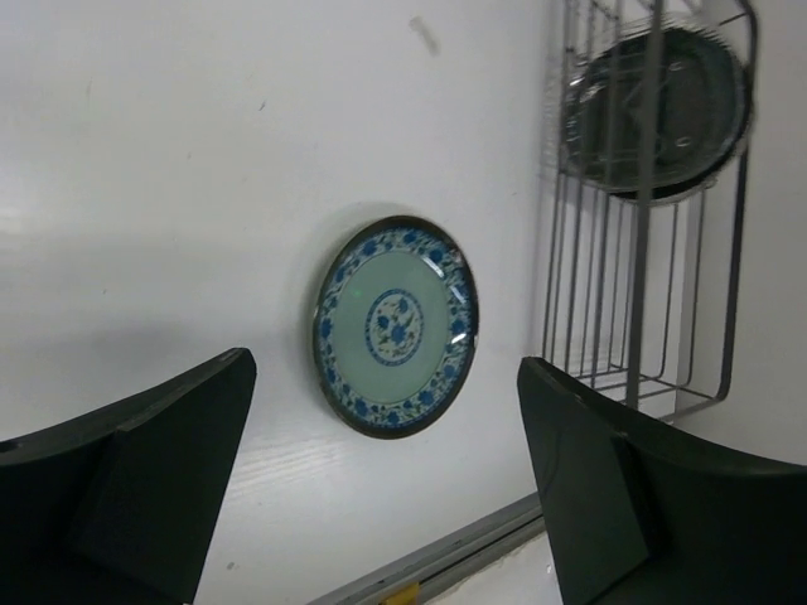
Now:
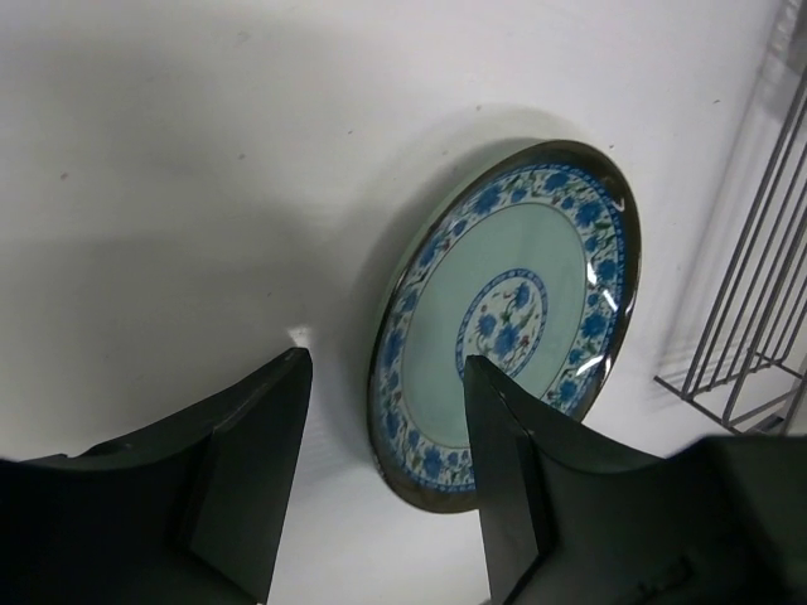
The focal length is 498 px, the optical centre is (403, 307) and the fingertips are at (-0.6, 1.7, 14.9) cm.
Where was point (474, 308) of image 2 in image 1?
[373, 311]
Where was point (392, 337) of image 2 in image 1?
[324, 322]
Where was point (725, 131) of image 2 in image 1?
[527, 210]
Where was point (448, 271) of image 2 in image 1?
[353, 288]
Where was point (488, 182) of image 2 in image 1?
[366, 238]
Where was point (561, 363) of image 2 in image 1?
[441, 353]
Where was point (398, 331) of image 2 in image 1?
[327, 319]
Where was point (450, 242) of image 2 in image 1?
[352, 271]
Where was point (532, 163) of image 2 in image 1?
[390, 228]
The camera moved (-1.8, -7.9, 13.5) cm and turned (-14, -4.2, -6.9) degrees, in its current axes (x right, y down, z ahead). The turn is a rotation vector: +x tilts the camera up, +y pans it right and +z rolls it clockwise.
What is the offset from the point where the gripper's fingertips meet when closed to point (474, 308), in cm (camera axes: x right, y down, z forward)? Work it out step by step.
Same point in image 1: (373, 311)
Lens distortion: small
With the camera's turn undone = (373, 311) rotated by (14, 4.2, 6.9) degrees = (417, 186)
Disparity in y = 186 - 308 = -122 px
Pixels from centre = 186 - 307 = -121 px
Depth = (focal length · move down - pixels from centre · move ahead) / disparity = (498 · (-7.9) - (-121) · 13.5) / (-122) = (-3934.2 - (-1633.5)) / (-122) = -2300.7 / (-122) = 18.9 cm
Right of the camera = (x - centre x) · depth / focal length = (474 - 403) · 18.9 / 498 = 2.7 cm
Down from the camera = (y - centre y) · depth / focal length = (308 - 307) · 18.9 / 498 = 0.0 cm
From the fingertips = (right, down, depth) - fingertips = (2.7, 0.0, 18.9) - (-0.6, 1.7, 14.9) = (3.3, -1.7, 4.0) cm
Between the fingers? no
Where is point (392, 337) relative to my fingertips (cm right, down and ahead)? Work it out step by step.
Same point in image 1: (324, 322)
Lens distortion: small
With the camera's turn undone = (324, 322) rotated by (14, 4.2, 6.9) degrees = (366, 192)
Disparity in y = 192 - 337 = -145 px
Pixels from centre = 192 - 307 = -115 px
Depth = (focal length · move down - pixels from centre · move ahead) / disparity = (498 · (-7.9) - (-115) · 13.5) / (-145) = (-3934.2 - (-1552.5)) / (-145) = -2381.7 / (-145) = 16.4 cm
Right of the camera = (x - centre x) · depth / focal length = (392 - 403) · 16.4 / 498 = -0.4 cm
Down from the camera = (y - centre y) · depth / focal length = (337 - 307) · 16.4 / 498 = 1.0 cm
From the fingertips = (right, down, depth) - fingertips = (-0.4, 1.0, 16.4) - (-0.6, 1.7, 14.9) = (0.2, -0.7, 1.5) cm
Between the fingers? maybe
